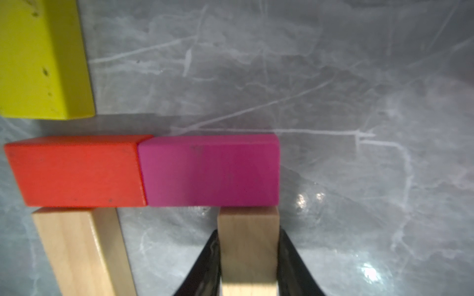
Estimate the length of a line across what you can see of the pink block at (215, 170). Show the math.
Real span ≈ 5.9 cm
Edge pixels: (142, 171), (279, 170)
Apparent span = √((279 - 142)² + (171 - 170)²) = 137 px
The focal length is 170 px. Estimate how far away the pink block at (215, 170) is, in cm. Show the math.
Distance from the camera = focal length · real span / apparent span = 170 · 5.9 / 137 = 7.3 cm
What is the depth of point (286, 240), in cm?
8.1
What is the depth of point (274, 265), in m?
0.08
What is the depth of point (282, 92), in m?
0.08
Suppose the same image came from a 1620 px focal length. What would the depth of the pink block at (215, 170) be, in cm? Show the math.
Distance from the camera = focal length · real span / apparent span = 1620 · 5.9 / 137 = 69.8 cm
